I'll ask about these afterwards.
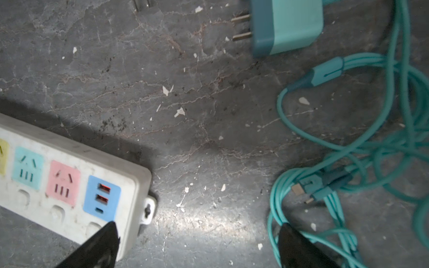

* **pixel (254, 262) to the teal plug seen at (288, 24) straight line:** 19.2 centimetres
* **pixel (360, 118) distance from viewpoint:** 14.7 centimetres
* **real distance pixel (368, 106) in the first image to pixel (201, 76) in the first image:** 14.2 centimetres
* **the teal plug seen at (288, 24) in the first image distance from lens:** 12.1 centimetres
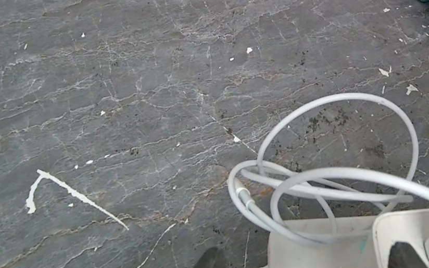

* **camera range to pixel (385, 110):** 23.6 centimetres
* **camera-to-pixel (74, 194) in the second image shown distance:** 24.0 centimetres
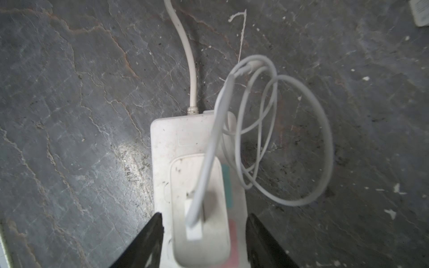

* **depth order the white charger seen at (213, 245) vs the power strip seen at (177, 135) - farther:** the power strip
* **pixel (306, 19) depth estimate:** 17.7 centimetres
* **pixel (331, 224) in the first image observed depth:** 15.2 centimetres
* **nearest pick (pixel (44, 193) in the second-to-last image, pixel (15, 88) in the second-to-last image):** pixel (44, 193) in the second-to-last image
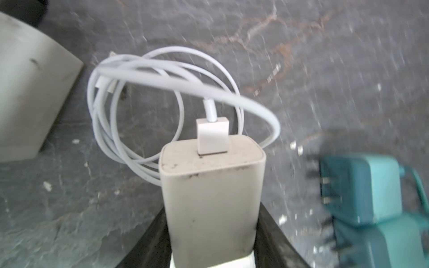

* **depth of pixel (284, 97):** 12.1 centimetres
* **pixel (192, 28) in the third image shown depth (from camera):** 17.9 centimetres
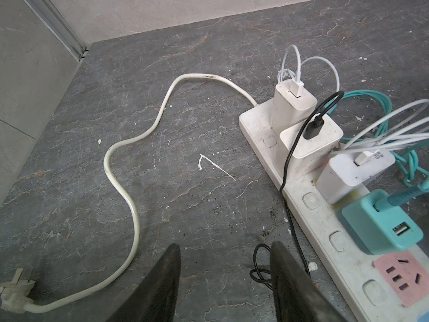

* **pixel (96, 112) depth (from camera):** 38.4 centimetres
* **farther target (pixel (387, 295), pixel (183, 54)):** pixel (183, 54)
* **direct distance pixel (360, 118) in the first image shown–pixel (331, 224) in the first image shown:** 8.9 centimetres
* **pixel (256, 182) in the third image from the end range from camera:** 15.5 centimetres
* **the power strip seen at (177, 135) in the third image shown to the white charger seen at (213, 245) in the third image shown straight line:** 8.6 centimetres
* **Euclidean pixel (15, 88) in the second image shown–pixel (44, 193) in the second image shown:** 8.7 centimetres
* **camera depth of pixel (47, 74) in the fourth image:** 7.2 centimetres
